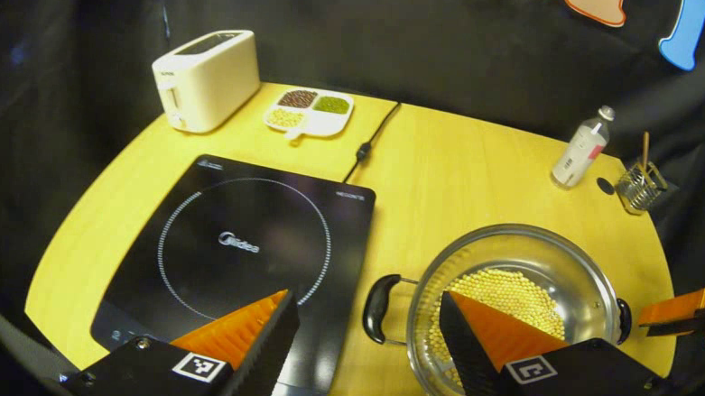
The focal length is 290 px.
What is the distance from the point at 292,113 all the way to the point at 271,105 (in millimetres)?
77

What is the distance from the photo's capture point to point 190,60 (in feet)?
1.154

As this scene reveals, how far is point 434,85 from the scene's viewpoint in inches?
20.83

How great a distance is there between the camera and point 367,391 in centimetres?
22.8

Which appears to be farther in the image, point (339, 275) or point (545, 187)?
point (545, 187)

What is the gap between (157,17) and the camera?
0.477 metres

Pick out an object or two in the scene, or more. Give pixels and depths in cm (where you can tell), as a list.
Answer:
- round wooden table (477, 161): 48.2 cm
- steel pot (523, 296): 29.3 cm
- bottle (580, 149): 37.7 cm
- black induction cooktop (245, 252): 27.9 cm
- white toaster (206, 78): 39.3 cm
- small wire holder (638, 182)

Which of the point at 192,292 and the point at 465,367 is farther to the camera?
the point at 192,292

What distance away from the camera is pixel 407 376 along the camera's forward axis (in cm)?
24.1

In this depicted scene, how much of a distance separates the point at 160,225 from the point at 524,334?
34.6 cm

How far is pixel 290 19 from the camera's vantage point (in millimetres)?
476

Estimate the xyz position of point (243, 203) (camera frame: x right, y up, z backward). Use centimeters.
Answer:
(-12.7, -0.9, -32.0)

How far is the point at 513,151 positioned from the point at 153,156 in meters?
0.691

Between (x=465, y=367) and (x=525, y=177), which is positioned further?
(x=525, y=177)

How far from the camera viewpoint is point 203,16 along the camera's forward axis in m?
0.494

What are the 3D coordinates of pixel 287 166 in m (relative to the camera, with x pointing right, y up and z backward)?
(-0.102, 0.055, -0.441)

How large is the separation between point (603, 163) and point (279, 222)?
29.35 inches

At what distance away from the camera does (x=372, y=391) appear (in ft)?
0.750
